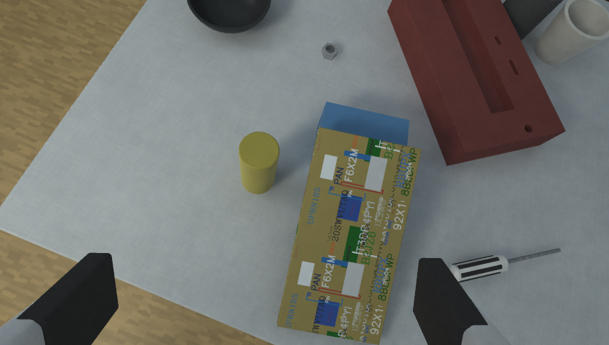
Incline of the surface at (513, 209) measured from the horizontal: 0 degrees
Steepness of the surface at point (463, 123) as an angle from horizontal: 0 degrees
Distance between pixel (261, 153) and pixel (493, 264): 9.6 in
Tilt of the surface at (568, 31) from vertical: 7 degrees
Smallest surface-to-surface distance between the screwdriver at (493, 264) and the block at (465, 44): 3.9 in
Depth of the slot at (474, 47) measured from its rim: 0.5 in
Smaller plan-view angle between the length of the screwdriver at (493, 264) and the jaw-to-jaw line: 12 degrees
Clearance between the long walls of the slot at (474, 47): 1.1 in
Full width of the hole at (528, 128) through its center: 0.3 in
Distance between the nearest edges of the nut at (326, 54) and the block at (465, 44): 3.2 in
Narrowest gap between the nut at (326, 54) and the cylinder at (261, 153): 5.7 in
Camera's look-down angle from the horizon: 70 degrees
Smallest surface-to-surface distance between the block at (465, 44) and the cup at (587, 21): 1.8 in
